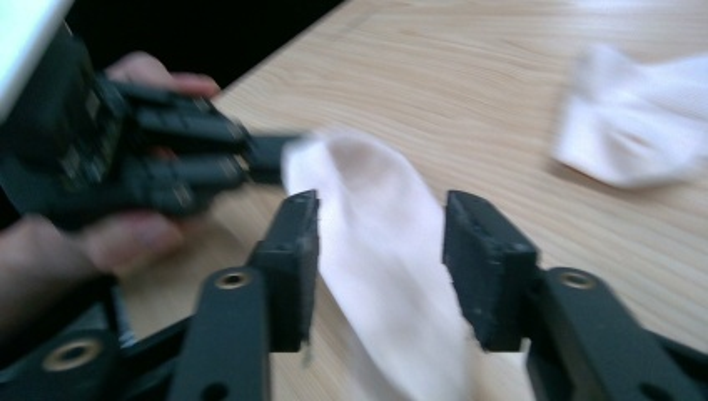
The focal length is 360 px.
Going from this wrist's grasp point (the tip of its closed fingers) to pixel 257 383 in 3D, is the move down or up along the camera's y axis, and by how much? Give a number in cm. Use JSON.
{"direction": "down", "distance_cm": 1.7}

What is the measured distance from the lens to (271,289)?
0.072m

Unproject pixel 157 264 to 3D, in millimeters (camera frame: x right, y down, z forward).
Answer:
(-147, 49, 271)

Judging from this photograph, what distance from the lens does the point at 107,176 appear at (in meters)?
0.152

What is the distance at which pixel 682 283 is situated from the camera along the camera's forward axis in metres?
0.140

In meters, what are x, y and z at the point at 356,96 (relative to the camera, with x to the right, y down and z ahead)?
(0.003, -0.094, 0.327)

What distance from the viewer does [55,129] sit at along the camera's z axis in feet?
0.456

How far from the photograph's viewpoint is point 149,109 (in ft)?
0.571

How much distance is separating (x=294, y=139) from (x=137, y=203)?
0.072 meters

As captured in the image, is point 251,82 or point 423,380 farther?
point 251,82

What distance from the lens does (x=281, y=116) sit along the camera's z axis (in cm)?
35.6

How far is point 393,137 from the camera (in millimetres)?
267

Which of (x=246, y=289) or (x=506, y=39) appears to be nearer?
(x=246, y=289)

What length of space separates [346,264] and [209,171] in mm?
72

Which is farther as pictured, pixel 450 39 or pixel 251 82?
pixel 251 82

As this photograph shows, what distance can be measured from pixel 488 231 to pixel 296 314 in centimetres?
4.4

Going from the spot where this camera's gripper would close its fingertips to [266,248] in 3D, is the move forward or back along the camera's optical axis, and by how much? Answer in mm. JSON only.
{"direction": "back", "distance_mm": 41}

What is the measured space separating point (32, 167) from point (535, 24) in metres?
0.344

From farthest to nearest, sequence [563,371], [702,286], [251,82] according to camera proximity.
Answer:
[251,82] > [702,286] > [563,371]

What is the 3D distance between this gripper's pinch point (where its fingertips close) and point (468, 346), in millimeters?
77

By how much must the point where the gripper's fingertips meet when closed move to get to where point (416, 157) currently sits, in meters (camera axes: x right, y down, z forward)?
(0.034, -0.035, 0.132)

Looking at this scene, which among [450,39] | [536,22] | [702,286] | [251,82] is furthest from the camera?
[251,82]

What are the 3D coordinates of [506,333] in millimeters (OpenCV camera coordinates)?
(32, 28, 75)

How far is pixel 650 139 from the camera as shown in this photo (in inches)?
6.70

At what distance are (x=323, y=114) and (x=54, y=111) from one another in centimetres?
21.3

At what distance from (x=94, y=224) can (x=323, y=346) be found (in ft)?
0.380

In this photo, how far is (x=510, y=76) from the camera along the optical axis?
0.265 m
